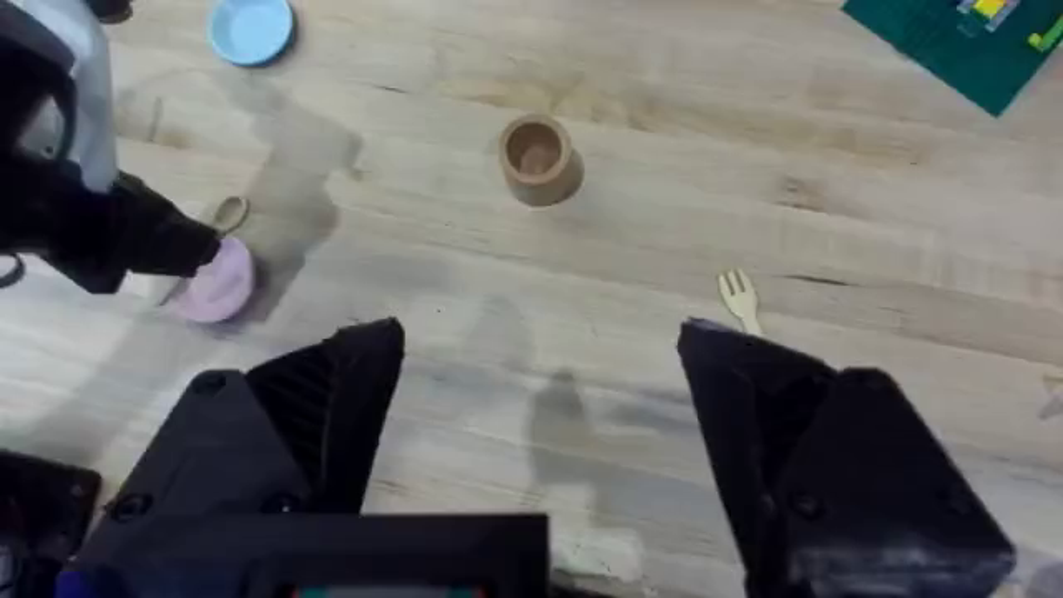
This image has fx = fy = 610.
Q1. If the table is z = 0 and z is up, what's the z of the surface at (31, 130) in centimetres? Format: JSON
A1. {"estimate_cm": 23.6}

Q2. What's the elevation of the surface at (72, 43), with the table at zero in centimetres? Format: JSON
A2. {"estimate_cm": 23.7}

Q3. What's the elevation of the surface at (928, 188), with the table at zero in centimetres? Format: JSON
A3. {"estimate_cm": 0.0}

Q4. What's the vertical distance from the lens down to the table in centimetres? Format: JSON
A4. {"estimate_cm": 50.8}

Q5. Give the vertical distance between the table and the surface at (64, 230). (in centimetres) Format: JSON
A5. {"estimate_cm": 18.3}

